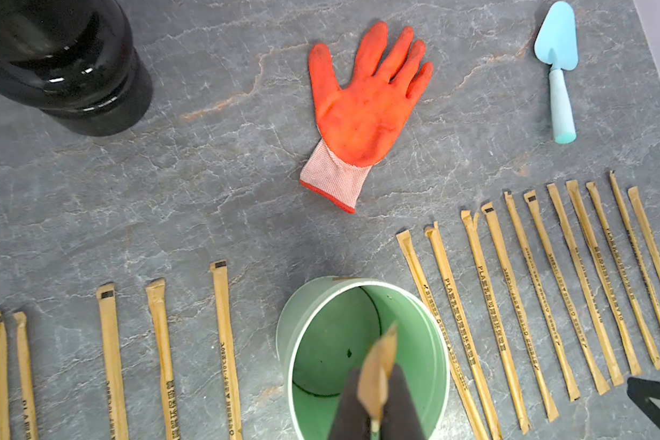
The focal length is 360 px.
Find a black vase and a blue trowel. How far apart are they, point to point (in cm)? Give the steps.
Black vase: pixel (45, 38), depth ≈ 21.9 cm
Blue trowel: pixel (555, 49), depth ≈ 51.4 cm
Offset across the image ≈ 47.5 cm
Depth offset = 51.4 − 21.9 = 29.5 cm
Total distance = √(offset across the image² + depth offset²) = √(47.5² + 29.5²) = 55.9 cm
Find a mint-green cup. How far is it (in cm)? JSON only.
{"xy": [334, 317], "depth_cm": 35.9}
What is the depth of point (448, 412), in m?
0.381
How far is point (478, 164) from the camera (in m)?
0.453
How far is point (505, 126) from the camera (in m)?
0.476
